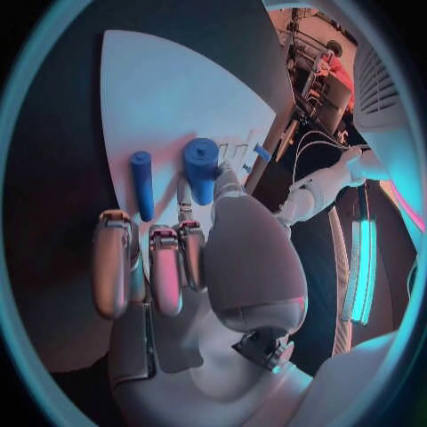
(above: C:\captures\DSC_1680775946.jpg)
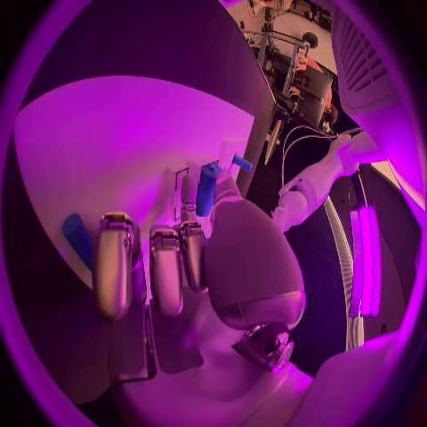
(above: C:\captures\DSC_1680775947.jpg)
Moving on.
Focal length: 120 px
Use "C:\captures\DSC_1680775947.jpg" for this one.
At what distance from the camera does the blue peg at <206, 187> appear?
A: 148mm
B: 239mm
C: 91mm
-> A
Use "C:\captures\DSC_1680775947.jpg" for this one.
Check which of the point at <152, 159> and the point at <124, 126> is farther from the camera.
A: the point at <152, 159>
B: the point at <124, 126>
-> A
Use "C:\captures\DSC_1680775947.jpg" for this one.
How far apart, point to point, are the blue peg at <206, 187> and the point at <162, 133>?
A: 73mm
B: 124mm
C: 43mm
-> A
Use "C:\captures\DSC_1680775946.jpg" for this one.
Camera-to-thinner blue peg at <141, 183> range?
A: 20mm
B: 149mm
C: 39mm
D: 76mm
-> D
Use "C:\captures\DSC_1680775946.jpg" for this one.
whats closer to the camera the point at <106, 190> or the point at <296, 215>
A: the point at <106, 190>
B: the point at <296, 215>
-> A
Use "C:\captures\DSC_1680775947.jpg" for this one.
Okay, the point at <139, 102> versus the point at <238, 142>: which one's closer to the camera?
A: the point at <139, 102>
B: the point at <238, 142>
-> A
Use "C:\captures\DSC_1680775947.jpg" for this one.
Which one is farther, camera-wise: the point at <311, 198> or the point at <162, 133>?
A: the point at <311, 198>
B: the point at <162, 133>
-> A
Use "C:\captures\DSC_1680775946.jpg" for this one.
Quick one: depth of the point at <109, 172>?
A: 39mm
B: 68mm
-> B
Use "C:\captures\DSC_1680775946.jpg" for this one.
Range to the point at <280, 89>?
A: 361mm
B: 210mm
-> B
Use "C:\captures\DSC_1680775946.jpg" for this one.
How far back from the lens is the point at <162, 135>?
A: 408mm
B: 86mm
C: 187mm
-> B
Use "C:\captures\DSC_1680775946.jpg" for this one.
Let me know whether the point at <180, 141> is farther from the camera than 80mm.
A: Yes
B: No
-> A
